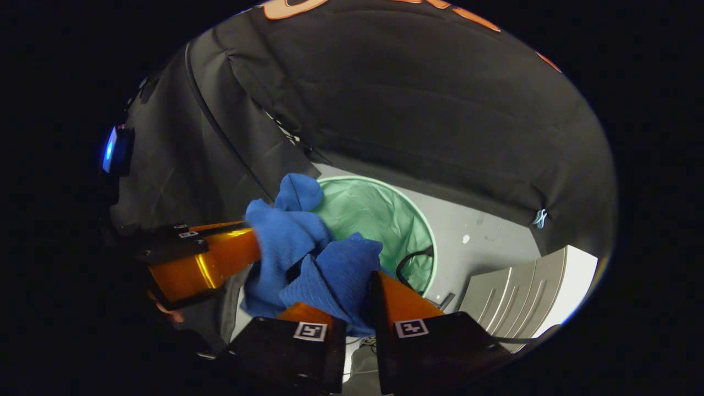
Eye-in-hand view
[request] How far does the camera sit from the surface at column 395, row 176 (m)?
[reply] 1.063 m
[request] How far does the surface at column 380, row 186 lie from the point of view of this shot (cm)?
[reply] 46.7 cm
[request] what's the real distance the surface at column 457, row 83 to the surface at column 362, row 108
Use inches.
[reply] 17.3 in
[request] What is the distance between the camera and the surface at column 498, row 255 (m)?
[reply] 0.774 m
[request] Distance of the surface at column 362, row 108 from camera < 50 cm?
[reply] No
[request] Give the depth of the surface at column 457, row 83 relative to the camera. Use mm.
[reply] 386 mm
